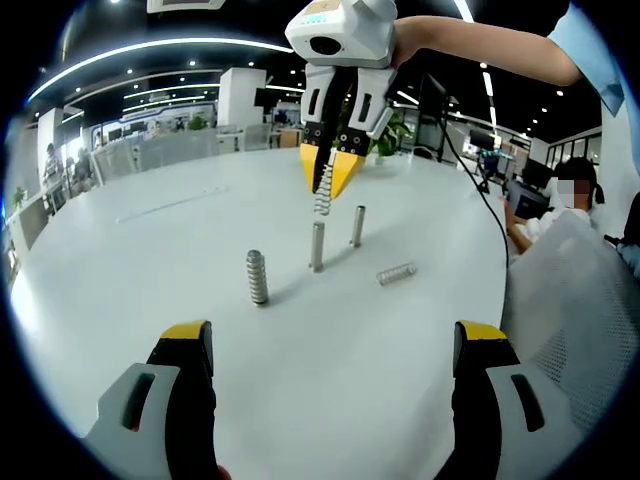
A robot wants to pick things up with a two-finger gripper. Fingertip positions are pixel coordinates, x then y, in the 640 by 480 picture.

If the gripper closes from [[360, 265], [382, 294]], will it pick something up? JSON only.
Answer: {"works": false, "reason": "slips"}

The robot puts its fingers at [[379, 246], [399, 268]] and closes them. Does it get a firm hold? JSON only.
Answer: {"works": false, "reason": "misses"}

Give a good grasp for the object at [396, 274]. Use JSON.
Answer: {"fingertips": [[390, 267], [406, 284]]}

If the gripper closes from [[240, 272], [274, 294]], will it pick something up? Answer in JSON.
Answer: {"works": true}

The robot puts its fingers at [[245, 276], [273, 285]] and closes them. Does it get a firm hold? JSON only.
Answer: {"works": true}

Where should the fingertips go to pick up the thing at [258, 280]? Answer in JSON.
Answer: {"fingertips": [[245, 274], [273, 287]]}

